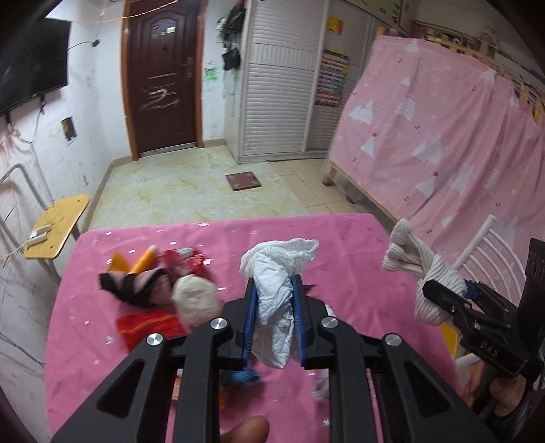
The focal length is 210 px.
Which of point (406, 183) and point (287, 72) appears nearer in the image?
point (406, 183)

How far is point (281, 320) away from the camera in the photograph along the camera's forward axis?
0.325 feet

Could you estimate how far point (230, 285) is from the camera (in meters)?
0.25

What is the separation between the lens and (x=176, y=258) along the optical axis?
21.9 centimetres

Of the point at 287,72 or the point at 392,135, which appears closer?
the point at 392,135

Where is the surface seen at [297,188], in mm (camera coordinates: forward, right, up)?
(1811, 221, 287)

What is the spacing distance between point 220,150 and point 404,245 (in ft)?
7.75

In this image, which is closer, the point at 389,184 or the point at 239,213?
the point at 389,184

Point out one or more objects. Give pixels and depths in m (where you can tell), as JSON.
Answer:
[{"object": "cream ball", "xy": [196, 300], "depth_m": 0.194}, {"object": "yellow-seated chair", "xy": [58, 228]}, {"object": "red wrapper", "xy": [186, 261], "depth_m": 0.230}, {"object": "white metal chair", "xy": [484, 249]}, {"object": "pink table", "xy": [85, 300]}, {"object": "orange spool", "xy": [146, 261], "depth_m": 0.243}]

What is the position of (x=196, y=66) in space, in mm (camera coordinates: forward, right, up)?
(1659, -796, 1650)

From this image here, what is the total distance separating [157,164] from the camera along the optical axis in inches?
77.34

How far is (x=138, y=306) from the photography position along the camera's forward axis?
0.20 meters

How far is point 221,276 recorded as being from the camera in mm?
258

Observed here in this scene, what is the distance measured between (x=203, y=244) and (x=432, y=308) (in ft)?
0.96

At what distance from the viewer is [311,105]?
187.1cm

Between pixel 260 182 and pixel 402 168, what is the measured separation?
116.8 cm

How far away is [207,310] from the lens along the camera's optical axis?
0.20 m

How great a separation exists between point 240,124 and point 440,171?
1651mm
